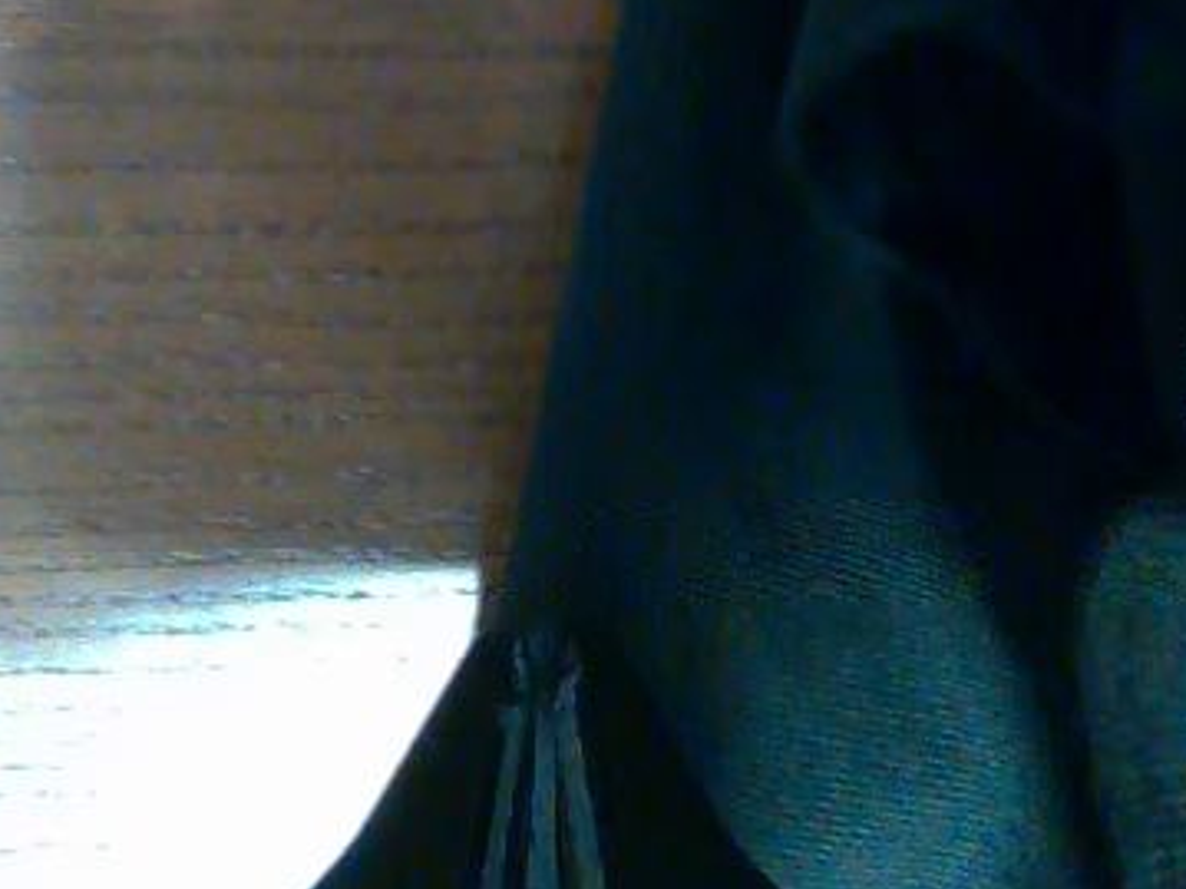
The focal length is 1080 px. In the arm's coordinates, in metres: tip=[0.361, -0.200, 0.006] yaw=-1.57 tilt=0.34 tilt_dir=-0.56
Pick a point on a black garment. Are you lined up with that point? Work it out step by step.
Black garment: at (1042, 560)
Where the gripper would land: (489, 598)
Error right in the image ~ 0.062 m
Error up in the image ~ 0.001 m
Image right, in the arm's axes = (cos(yaw), sin(yaw)) = (cos(-1.57), sin(-1.57)) = (0.001, -1.000)
Image up, in the arm's axes = (-sin(yaw), cos(yaw)) = (1.000, 0.001)
Move = error right * image right + error up * image up = 0.062 * (0.001, -1.000) + 0.001 * (1.000, 0.001) = (0.001, -0.062) m
Target = tip + move = (0.361, -0.200) + (0.001, -0.062) = (0.362, -0.262) m
Distance to move = sqrt(0.001**2 + (-0.062)**2) = 0.062 m
Lined up (within 0.02 m)? 0.062 >= 0.02, so no
